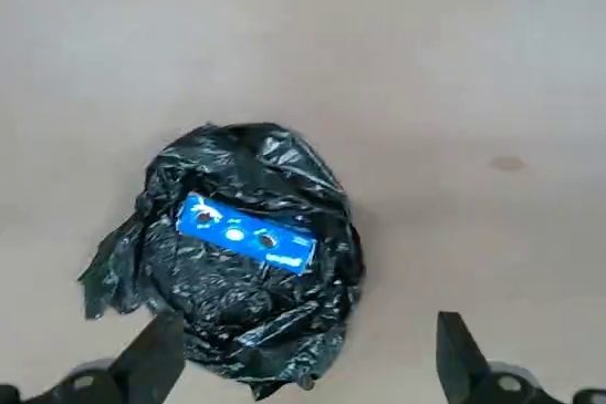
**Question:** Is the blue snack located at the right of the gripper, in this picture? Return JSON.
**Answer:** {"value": false}

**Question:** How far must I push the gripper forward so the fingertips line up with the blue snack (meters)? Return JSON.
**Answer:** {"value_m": 0.396}

